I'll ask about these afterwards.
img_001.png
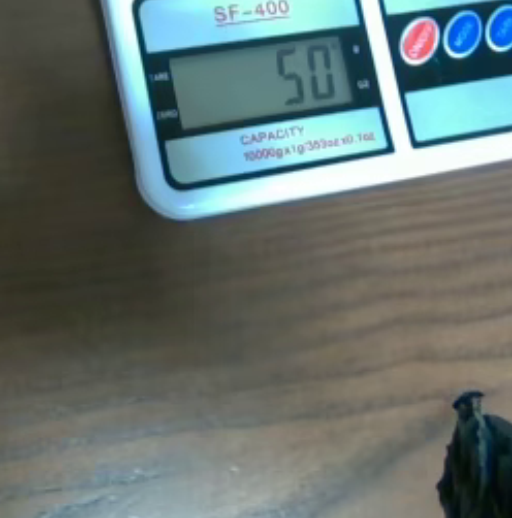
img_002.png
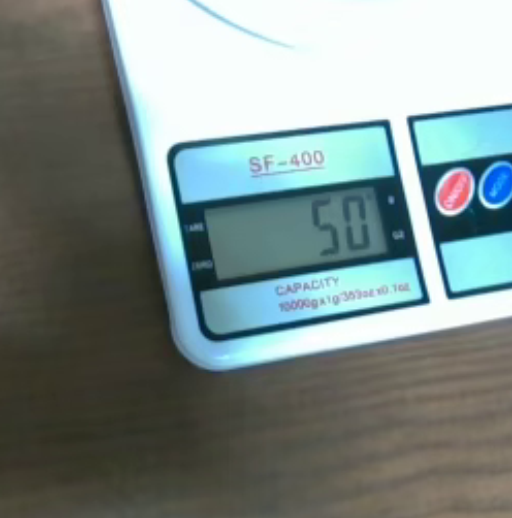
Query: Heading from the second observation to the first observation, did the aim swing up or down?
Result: down
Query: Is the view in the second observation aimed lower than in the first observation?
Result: no
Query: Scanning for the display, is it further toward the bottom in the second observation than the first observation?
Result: yes
